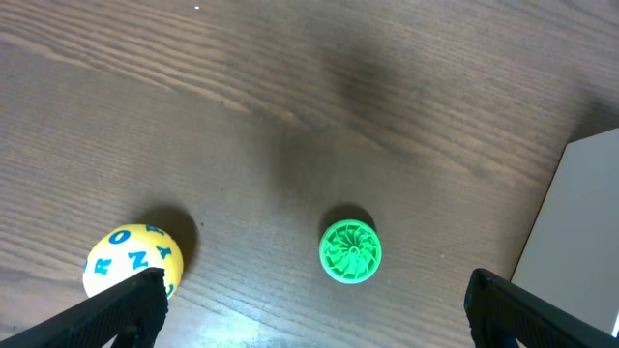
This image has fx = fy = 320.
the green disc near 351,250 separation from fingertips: 16.8 cm
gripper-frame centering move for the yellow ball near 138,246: left: 12.1 cm, down: 7.0 cm
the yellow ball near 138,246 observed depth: 21.9 cm
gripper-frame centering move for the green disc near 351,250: right: 3.3 cm, down: 9.7 cm
